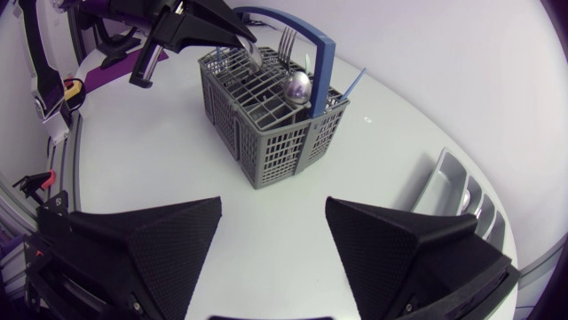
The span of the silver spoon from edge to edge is 1.1 in.
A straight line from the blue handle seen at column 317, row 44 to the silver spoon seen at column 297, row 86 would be 1.9 in long.
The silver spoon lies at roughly 7.7 in from the camera.
